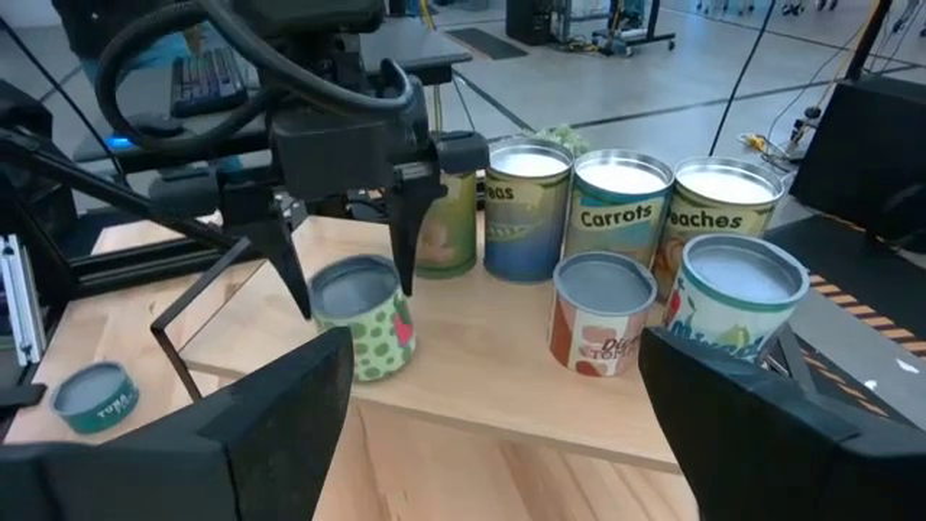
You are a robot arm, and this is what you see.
how far ahead of the gripper tips is the blue-lidded can at column 622, row 185 along its axis
Use inches. No need to be exact. -> 9 in
teleop check: sideways distance from claw to the green-dotted can at column 355, row 288, in inches? No need to be exact. -> left: 3 in
how far sideways is the blue-lidded can at column 622, row 185 from the tool tip
Use inches. No need to be exact. -> right: 4 in
how far ahead of the gripper tips is the green-dotted can at column 355, row 288 along its axis
Use inches. No need to be exact. -> 7 in
